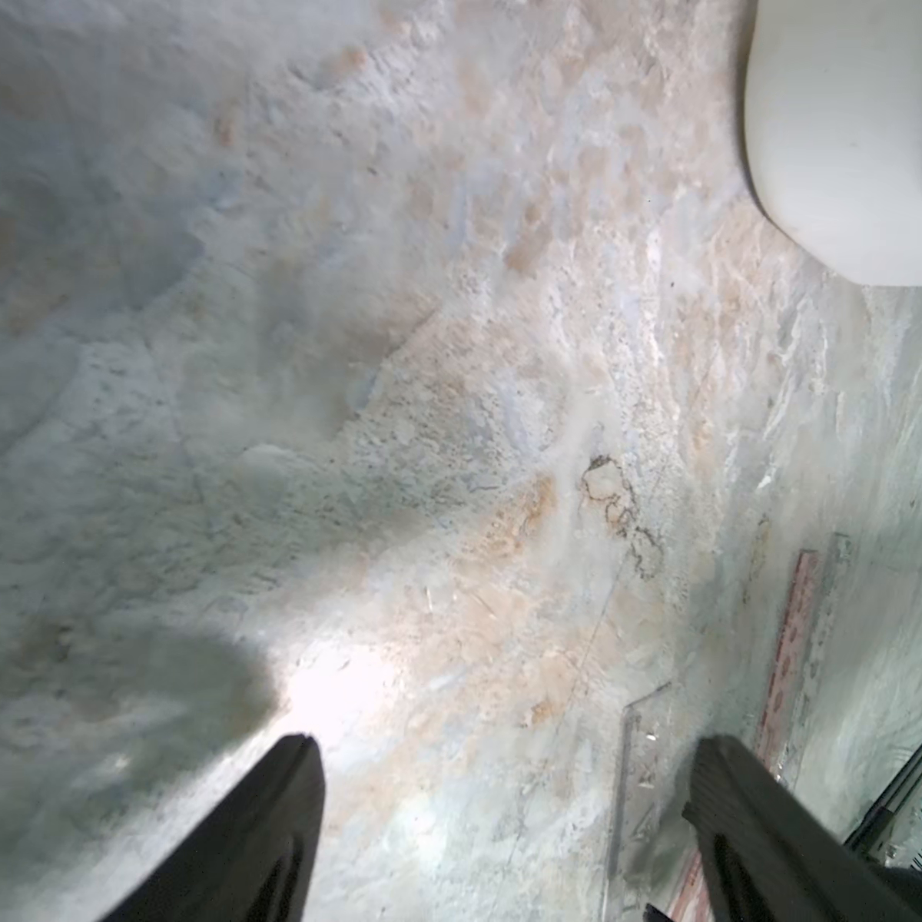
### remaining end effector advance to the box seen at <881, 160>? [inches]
4

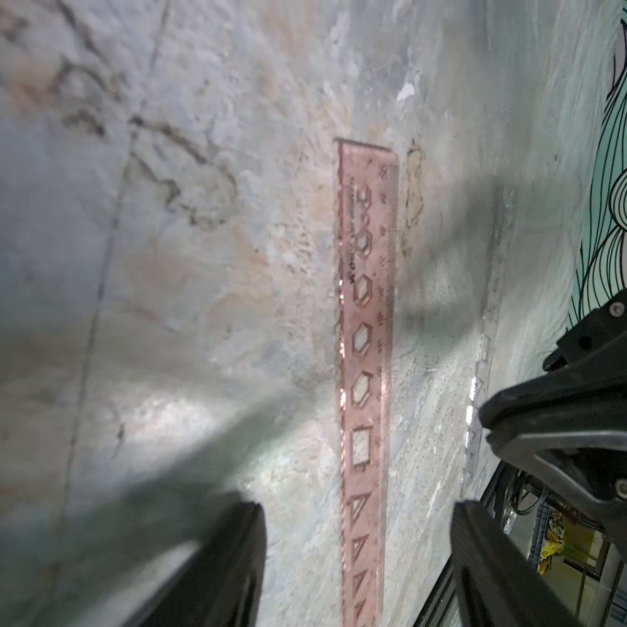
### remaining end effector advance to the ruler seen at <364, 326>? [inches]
2

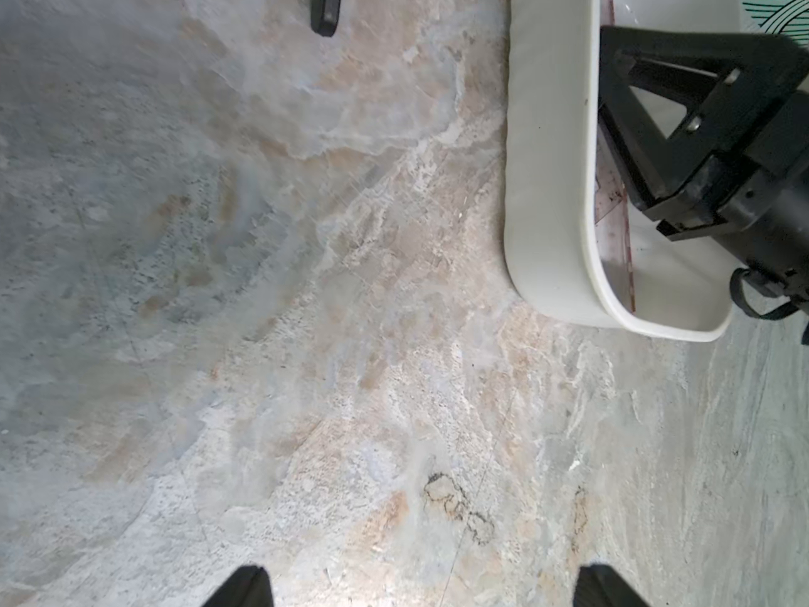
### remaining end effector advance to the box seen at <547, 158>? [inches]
6

